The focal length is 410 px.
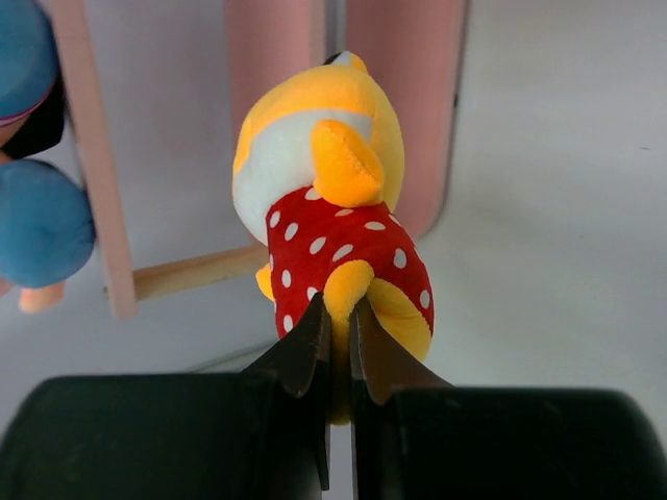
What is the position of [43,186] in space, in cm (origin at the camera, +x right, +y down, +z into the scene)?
(-20.0, -4.3, 27.3)

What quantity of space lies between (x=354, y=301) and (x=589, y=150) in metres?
0.315

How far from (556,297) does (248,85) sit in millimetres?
373

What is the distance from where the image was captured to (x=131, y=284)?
0.303 m

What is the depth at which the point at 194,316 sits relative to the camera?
646mm

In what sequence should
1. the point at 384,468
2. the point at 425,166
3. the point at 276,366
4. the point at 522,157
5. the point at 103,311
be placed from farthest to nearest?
the point at 103,311, the point at 425,166, the point at 522,157, the point at 276,366, the point at 384,468

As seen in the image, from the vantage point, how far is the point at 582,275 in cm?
36.6

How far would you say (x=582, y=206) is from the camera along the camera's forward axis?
354 millimetres

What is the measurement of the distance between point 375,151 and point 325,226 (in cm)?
4.4

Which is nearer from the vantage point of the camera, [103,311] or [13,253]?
[13,253]

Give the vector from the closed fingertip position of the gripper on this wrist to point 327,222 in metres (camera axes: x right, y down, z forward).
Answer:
(-0.005, -0.030, 0.008)

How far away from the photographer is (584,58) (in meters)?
0.329

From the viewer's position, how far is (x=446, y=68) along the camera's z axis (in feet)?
1.357

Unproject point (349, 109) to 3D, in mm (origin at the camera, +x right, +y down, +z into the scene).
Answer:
(5, -61, 175)

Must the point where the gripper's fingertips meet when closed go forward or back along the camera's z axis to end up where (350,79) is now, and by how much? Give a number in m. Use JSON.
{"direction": "forward", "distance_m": 0.032}

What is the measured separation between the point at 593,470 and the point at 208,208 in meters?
0.616

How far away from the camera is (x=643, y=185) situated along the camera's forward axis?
0.313 meters

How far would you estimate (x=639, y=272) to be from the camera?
1.074 ft

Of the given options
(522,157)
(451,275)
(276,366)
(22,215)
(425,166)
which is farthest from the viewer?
(451,275)

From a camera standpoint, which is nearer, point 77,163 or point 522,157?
point 77,163

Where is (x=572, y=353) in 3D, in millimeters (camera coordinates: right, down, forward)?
(225, 99, 388)

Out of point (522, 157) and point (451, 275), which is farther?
point (451, 275)

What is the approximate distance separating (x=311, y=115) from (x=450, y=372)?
44.8 centimetres

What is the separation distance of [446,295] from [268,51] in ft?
1.118

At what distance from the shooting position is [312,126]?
0.173 m

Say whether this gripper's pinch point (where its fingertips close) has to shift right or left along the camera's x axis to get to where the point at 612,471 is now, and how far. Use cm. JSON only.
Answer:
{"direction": "right", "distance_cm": 1.9}

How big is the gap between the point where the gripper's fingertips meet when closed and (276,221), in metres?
0.051
